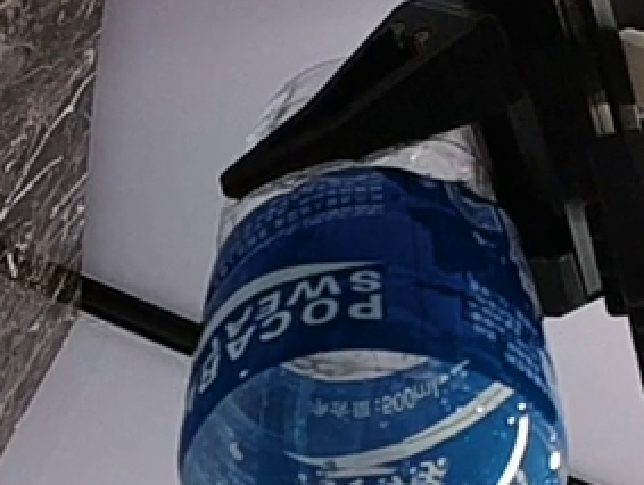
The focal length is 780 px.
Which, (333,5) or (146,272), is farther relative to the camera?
(146,272)

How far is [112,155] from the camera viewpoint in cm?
73.1

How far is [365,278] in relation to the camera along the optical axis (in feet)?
0.373

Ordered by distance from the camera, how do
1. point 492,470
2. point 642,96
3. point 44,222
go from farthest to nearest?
point 44,222
point 642,96
point 492,470

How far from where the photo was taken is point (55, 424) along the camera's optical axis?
0.794 m

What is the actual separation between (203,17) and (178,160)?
0.530ft

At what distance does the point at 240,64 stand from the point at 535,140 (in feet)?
1.549

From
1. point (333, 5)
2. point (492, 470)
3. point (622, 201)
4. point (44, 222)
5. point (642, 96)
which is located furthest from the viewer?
point (44, 222)

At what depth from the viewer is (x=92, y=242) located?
83.9 centimetres

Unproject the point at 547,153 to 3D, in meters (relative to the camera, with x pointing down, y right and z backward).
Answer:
(-0.021, 0.051, -0.174)

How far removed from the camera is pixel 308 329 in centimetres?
10.8

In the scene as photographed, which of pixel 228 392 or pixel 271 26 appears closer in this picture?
pixel 228 392

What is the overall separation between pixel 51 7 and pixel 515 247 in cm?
41.1

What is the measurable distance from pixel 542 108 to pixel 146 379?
0.758 meters

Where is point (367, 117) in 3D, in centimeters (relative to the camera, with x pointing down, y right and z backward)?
(-2.8, 1.0, -17.1)

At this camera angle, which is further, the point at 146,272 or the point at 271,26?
the point at 146,272

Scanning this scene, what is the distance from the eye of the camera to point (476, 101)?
169 mm

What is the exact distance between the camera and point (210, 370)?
0.114 metres

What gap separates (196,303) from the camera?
0.869 meters

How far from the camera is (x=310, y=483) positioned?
9.7 centimetres

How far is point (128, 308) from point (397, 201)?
79.7 centimetres

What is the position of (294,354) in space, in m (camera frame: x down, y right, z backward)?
(0.015, -0.004, -0.106)

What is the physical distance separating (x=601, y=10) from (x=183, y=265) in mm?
696
